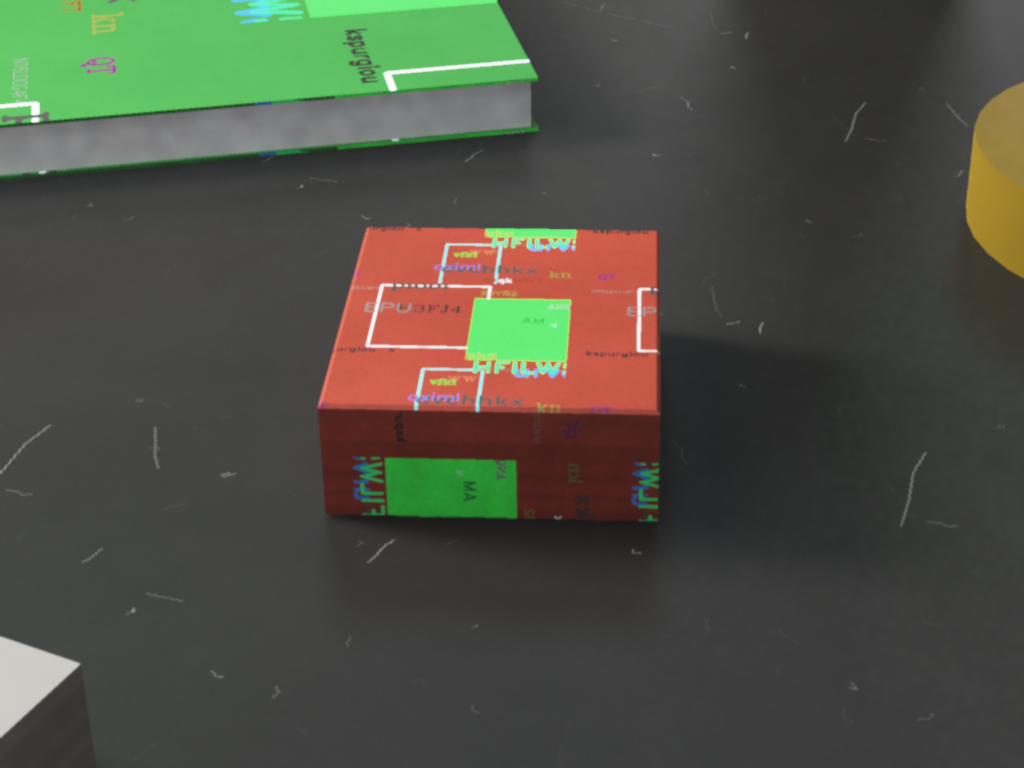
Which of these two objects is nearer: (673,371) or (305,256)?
(673,371)

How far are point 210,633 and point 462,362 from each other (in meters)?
0.081

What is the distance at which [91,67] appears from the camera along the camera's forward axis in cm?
61.7

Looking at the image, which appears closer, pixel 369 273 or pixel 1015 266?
pixel 369 273

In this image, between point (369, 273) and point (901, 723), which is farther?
point (369, 273)

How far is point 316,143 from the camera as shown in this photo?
0.603m

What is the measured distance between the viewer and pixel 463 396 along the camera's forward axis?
426mm

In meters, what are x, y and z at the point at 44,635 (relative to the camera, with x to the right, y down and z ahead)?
(-0.093, 0.050, 0.404)

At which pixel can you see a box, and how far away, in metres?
[497,377], 0.433 metres

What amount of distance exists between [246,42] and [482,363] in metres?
0.232

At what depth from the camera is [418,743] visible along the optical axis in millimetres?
375

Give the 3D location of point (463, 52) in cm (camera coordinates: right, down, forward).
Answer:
(-1.5, -10.1, 62.3)

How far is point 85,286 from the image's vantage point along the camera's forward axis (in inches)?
20.93

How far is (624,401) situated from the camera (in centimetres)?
42.4

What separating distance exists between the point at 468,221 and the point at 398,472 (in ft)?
0.475

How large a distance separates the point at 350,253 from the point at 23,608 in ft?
0.543

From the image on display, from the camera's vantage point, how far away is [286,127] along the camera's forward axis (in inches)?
23.58

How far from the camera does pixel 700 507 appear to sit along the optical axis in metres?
0.440
